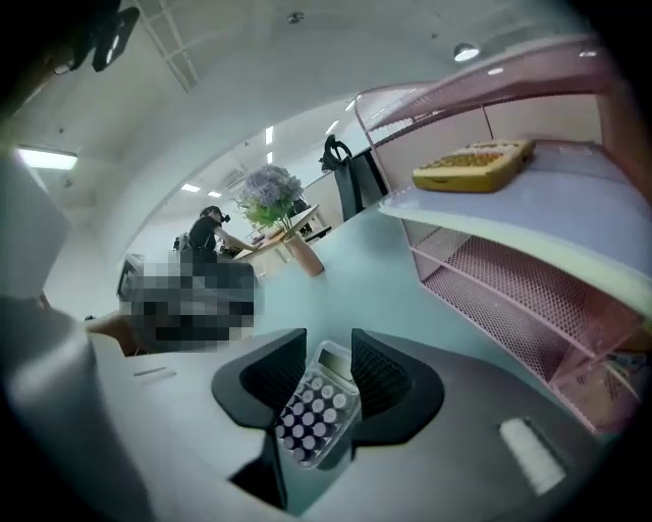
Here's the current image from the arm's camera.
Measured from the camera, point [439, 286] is 219 millimeters away.
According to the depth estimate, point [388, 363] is 67 millimeters from the camera.
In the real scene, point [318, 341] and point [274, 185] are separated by 297 millimeters, point to point.
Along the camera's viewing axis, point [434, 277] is 236 millimeters out.
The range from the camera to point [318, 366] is 195 millimeters.
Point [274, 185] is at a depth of 257 millimeters.
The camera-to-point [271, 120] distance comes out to 1822 millimeters.
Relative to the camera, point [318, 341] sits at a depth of 261 millimeters.
